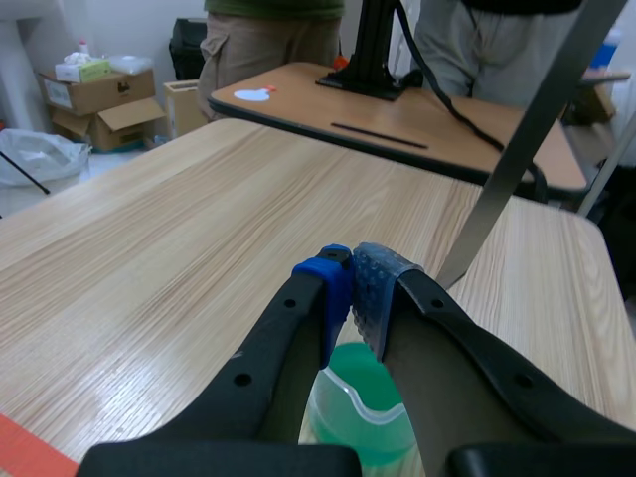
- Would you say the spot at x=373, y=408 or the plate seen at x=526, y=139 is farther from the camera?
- the spot at x=373, y=408
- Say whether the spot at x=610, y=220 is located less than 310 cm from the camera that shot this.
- yes
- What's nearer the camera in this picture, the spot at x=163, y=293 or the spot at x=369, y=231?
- the spot at x=163, y=293
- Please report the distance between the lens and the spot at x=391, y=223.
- approx. 46.2 cm
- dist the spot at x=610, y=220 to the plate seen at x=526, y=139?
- approx. 203.4 cm
